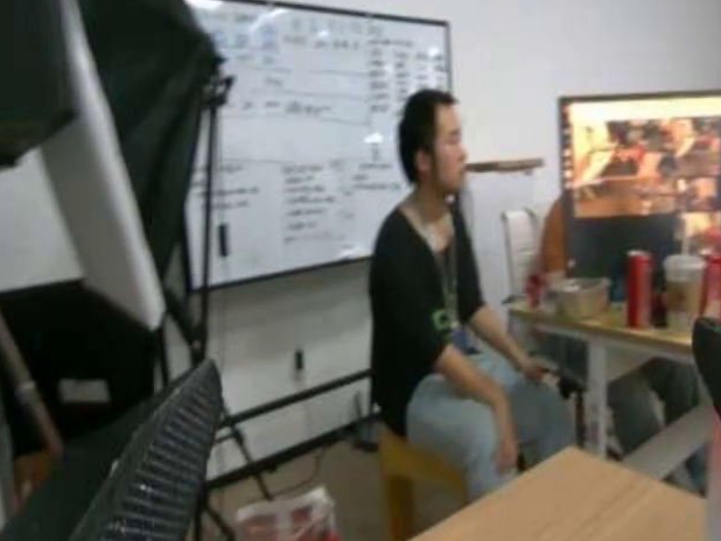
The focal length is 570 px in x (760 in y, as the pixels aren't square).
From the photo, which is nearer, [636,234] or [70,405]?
[636,234]

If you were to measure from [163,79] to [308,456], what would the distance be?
2.024 meters

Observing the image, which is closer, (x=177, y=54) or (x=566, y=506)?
(x=566, y=506)

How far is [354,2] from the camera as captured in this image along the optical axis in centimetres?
277.6

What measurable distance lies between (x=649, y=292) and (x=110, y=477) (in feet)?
4.890

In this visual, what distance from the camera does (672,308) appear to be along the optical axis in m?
1.331

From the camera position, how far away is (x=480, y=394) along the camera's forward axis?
171.0cm

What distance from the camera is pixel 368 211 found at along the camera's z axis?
2745mm

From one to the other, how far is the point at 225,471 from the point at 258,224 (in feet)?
2.878

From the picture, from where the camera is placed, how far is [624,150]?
142.5 cm

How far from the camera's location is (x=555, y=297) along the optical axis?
1536 mm

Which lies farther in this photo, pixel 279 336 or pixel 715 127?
pixel 279 336

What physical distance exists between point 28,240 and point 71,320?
0.941 feet

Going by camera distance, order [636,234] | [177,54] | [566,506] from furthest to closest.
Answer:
1. [636,234]
2. [177,54]
3. [566,506]

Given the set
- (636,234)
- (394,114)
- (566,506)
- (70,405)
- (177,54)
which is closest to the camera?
(566,506)

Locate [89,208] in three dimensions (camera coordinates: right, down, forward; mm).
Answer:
(-484, -82, 1062)

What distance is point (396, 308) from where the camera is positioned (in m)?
1.840

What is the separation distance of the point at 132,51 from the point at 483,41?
2.435 m

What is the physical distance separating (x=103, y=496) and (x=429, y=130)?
1.776 meters

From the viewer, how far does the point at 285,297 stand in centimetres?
279.4

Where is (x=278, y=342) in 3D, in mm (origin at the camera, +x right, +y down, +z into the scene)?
(-391, 269, 2799)

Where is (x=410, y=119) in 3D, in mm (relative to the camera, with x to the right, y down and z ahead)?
(166, -360, 1834)

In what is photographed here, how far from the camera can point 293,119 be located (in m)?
2.507
